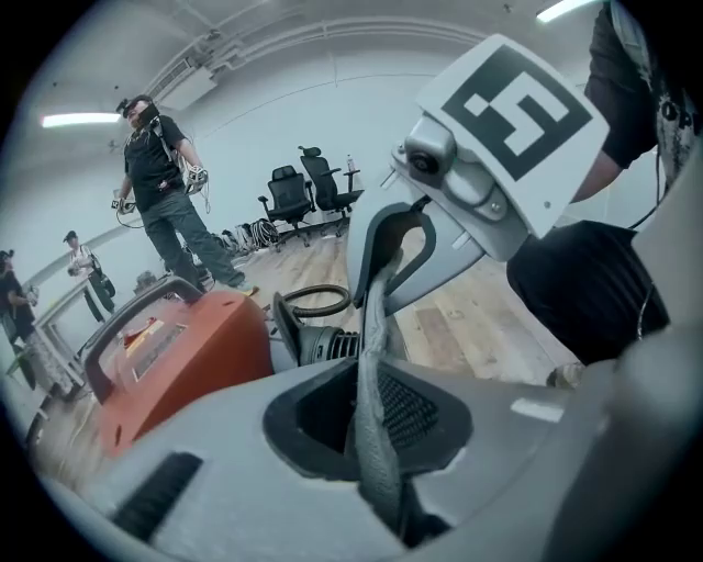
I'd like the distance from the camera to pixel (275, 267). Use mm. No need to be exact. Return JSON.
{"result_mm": 1456}
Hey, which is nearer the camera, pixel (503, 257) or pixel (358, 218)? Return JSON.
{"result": "pixel (503, 257)"}
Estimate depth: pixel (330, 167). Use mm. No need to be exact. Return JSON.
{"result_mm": 2109}
